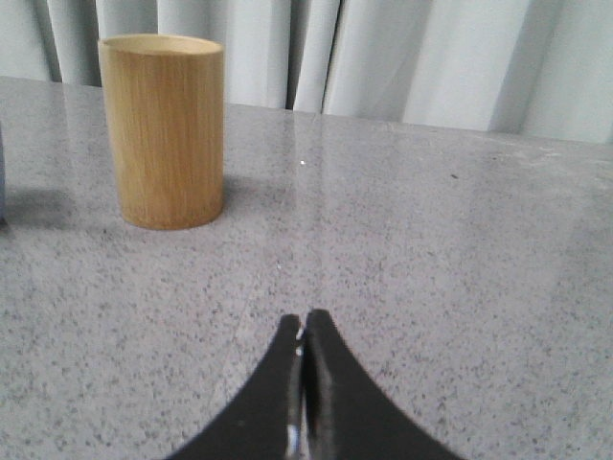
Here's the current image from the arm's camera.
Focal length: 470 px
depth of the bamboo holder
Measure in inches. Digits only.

12.3

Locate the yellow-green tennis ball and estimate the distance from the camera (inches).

yellow-green tennis ball not visible

